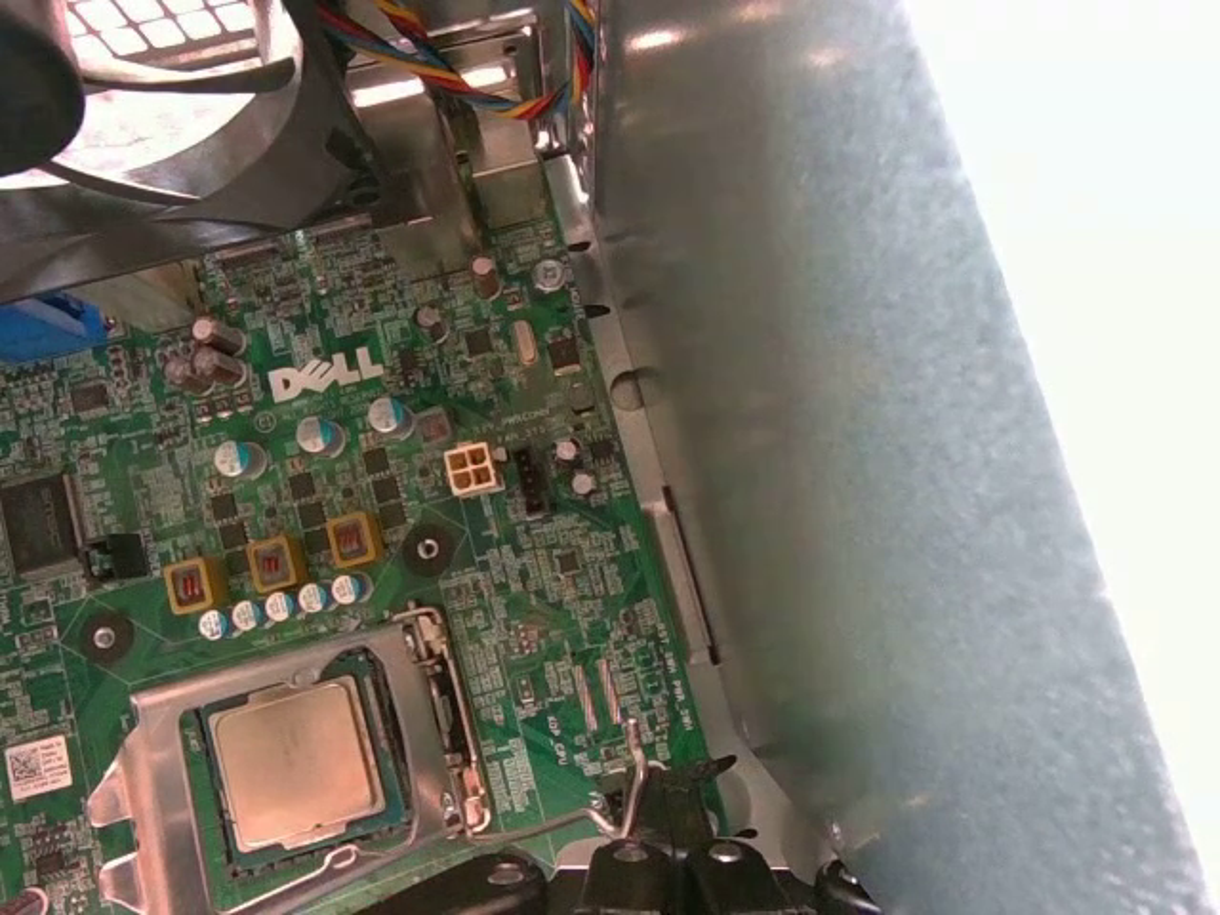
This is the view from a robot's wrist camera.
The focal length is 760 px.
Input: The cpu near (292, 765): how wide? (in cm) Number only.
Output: 3
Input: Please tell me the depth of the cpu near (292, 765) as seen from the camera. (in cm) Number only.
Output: 16
